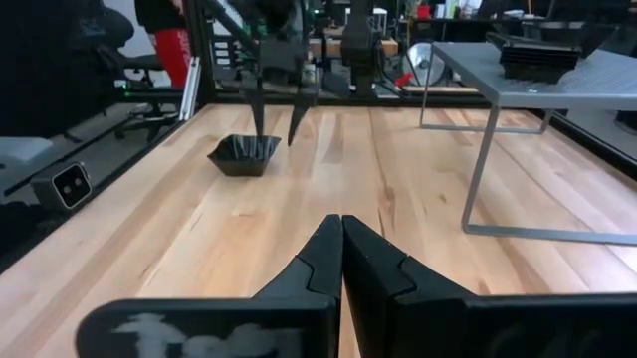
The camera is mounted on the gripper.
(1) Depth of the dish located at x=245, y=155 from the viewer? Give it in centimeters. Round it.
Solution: 48 cm
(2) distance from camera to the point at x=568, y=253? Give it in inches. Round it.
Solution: 13 in
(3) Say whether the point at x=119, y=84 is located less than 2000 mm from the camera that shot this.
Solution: yes
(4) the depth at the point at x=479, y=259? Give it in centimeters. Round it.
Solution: 33 cm
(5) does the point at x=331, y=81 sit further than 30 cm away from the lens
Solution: yes
